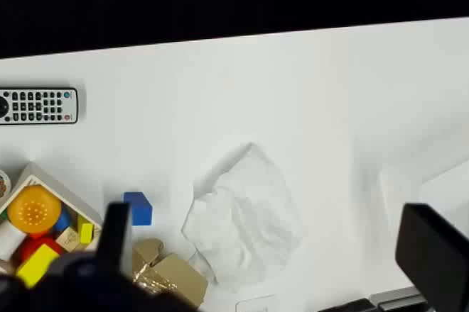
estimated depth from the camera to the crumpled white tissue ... 83 centimetres
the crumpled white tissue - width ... 18 centimetres
